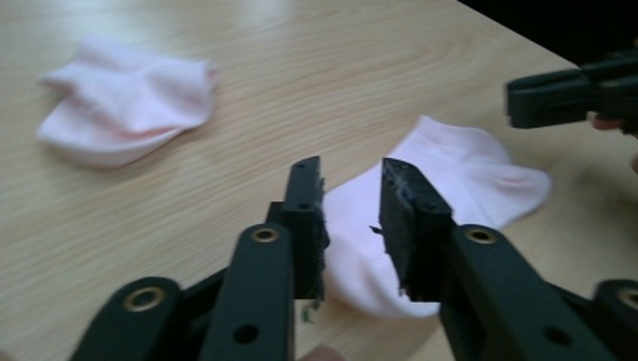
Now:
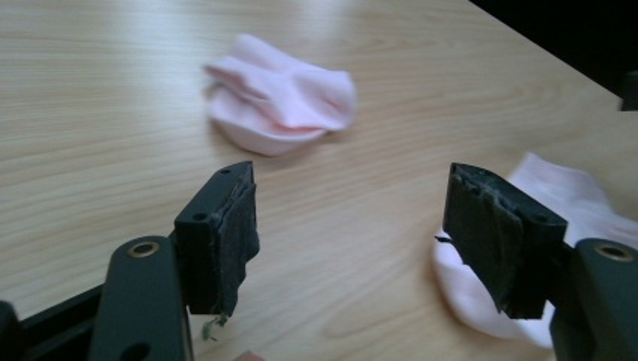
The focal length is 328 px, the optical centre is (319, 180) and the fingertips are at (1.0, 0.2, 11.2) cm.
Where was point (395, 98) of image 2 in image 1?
[279, 79]
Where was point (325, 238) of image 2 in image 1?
[168, 248]
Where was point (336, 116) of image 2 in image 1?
[194, 111]
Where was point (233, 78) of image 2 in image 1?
[66, 89]
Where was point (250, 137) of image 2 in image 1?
[83, 152]
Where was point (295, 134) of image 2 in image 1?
[143, 139]
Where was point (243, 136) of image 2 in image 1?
[74, 152]
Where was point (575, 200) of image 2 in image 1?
[467, 158]
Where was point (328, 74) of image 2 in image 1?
[185, 67]
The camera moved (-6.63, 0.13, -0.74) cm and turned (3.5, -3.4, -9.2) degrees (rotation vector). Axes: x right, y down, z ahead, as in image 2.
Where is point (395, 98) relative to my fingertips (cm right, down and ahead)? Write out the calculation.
Match in image 1: (279, 79)
Lens distortion: small
With the camera's turn undone = (279, 79) rotated by (-3.5, 3.4, 9.2) degrees = (314, 97)
Parallax in x = 314 - 395 = -81 px
Pixels from centre = 314 - 319 = -5 px
Depth = (focal length × move right - pixels from centre × move ahead) / parallax = (328 × (-6.63) - (-5) × (-0.74)) / (-81) = (-2174.64 - 3.7) / (-81) = -2178.34 / (-81) = 26.9 cm
Right of the camera = (x - centre x) × depth / focal length = (395 - 319) × 26.9 / 328 = 6.2 cm
Down from the camera = (y - centre y) × depth / focal length = (98 - 180) × 26.9 / 328 = -6.7 cm
Offset = (right, down, depth) - fingertips = (6.2, -6.7, 26.9) - (1.0, 0.2, 11.2) = (5.2, -6.9, 15.7) cm
Between the fingers? no
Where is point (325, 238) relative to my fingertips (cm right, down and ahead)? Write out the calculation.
Match in image 1: (168, 248)
Lens distortion: small
With the camera's turn undone = (168, 248) rotated by (-3.5, 3.4, 9.2) degrees = (179, 244)
Parallax in x = 179 - 325 = -146 px
Pixels from centre = 179 - 319 = -140 px
Depth = (focal length × move right - pixels from centre × move ahead) / parallax = (328 × (-6.63) - (-140) × (-0.74)) / (-146) = (-2174.64 - 103.6) / (-146) = -2278.24 / (-146) = 15.6 cm
Right of the camera = (x - centre x) × depth / focal length = (325 - 319) × 15.6 / 328 = 0.3 cm
Down from the camera = (y - centre y) × depth / focal length = (238 - 180) × 15.6 / 328 = 2.8 cm
Offset = (right, down, depth) - fingertips = (0.3, 2.8, 15.6) - (1.0, 0.2, 11.2) = (-0.7, 2.6, 4.4) cm
Between the fingers? no
